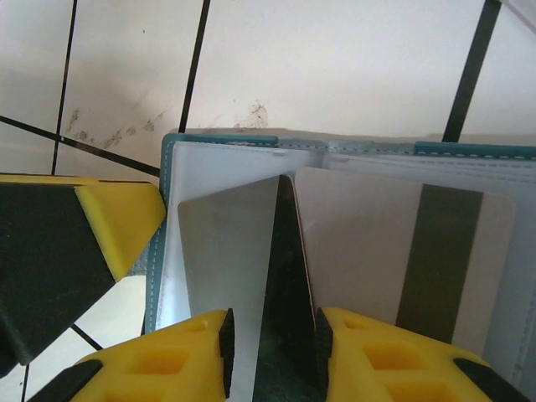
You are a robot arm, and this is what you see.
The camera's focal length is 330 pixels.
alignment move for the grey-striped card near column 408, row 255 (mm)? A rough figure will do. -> right 34 / up 23
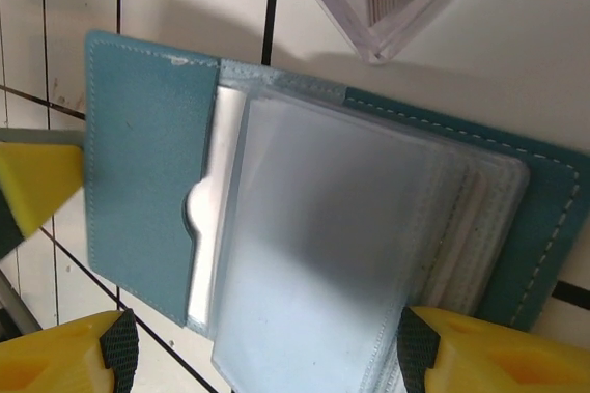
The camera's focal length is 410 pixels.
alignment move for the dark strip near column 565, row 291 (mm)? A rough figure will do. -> right 61 / up 15
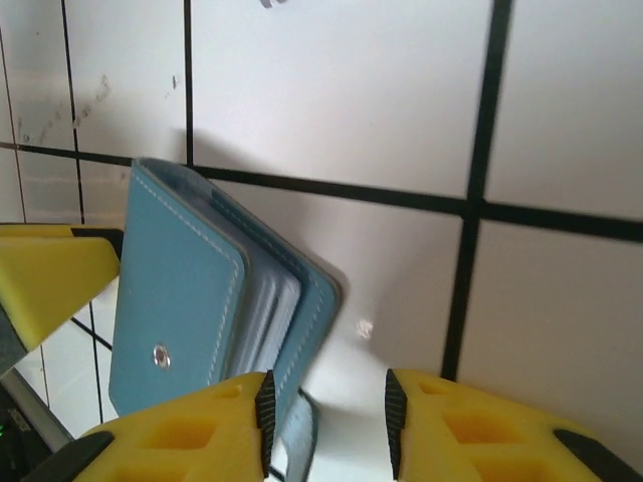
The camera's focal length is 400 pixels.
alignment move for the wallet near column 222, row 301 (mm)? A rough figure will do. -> left 27 / up 14
